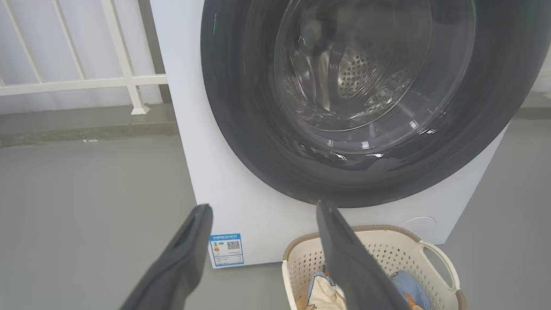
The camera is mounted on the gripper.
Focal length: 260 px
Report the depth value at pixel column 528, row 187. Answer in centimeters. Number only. 85.7
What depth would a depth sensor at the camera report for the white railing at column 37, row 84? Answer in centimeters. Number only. 100.9
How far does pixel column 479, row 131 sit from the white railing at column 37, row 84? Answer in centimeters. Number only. 140.3
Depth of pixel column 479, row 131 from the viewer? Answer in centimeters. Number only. 42.1
